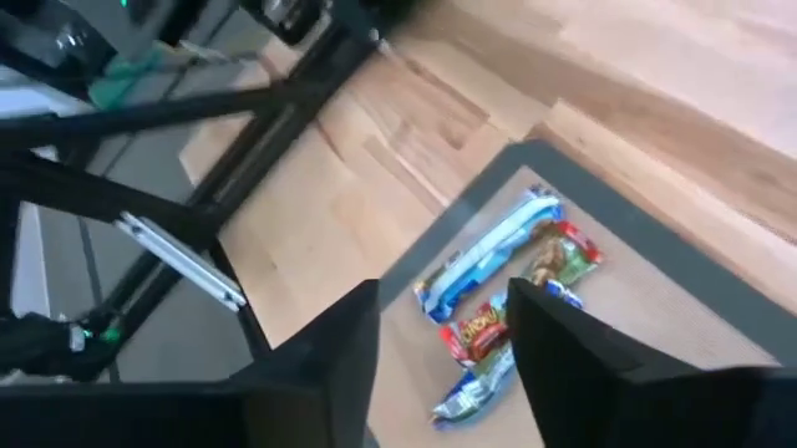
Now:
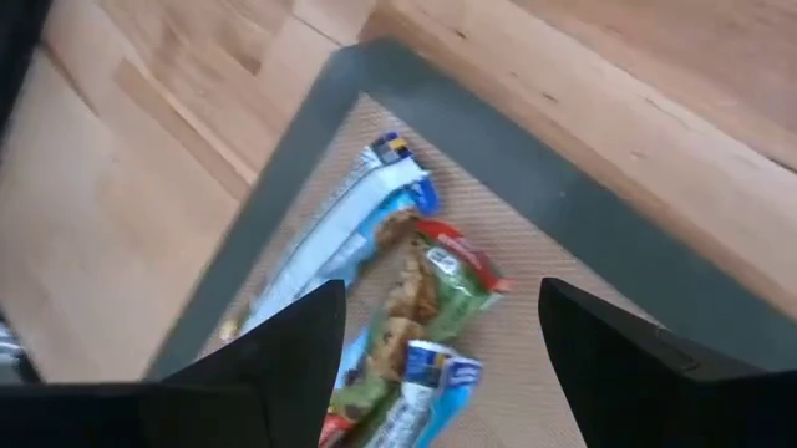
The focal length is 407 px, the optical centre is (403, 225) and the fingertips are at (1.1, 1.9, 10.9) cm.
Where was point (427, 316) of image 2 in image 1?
[558, 268]
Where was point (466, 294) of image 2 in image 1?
[579, 260]
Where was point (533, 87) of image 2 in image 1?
[619, 170]
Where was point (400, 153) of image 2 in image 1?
[546, 193]
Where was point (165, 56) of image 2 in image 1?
[400, 136]
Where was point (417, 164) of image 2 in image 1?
[556, 198]
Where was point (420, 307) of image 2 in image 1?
[554, 263]
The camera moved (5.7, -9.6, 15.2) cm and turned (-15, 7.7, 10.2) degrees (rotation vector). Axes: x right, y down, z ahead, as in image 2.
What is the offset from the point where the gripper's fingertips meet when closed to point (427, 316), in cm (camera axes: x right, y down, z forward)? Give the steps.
In image 1: (558, 268)
Lens distortion: small
Corrected for the turn = (558, 268) rotated by (15, -7.7, -10.2) degrees = (495, 139)
Disparity in y = 139 - 316 = -177 px
Pixels from centre = 139 - 225 = -86 px
Depth = (focal length * move down - pixels from centre * move ahead) / disparity = (407 * (-9.6) - (-86) * 15.2) / (-177) = (-3907.2 - (-1307.2)) / (-177) = -2600 / (-177) = 14.7 cm
Right of the camera = (x - centre x) * depth / focal length = (427 - 403) * 14.7 / 407 = 0.9 cm
Down from the camera = (y - centre y) * depth / focal length = (316 - 225) * 14.7 / 407 = 3.3 cm
From the fingertips = (right, down, depth) - fingertips = (0.9, 3.3, 14.7) - (1.1, 1.9, 10.9) = (-0.2, 1.4, 3.8) cm
Between the fingers? no
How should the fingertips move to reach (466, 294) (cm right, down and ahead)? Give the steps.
In image 1: (579, 260)
Lens distortion: small
Corrected for the turn = (579, 260) rotated by (15, -7.7, -10.2) degrees = (514, 127)
Disparity in y = 127 - 294 = -167 px
Pixels from centre = 127 - 225 = -98 px
Depth = (focal length * move down - pixels from centre * move ahead) / disparity = (407 * (-9.6) - (-98) * 15.2) / (-167) = (-3907.2 - (-1489.6)) / (-167) = -2417.6 / (-167) = 14.5 cm
Right of the camera = (x - centre x) * depth / focal length = (466 - 403) * 14.5 / 407 = 2.2 cm
Down from the camera = (y - centre y) * depth / focal length = (294 - 225) * 14.5 / 407 = 2.5 cm
From the fingertips = (right, down, depth) - fingertips = (2.2, 2.5, 14.5) - (1.1, 1.9, 10.9) = (1.1, 0.6, 3.6) cm
Between the fingers? no
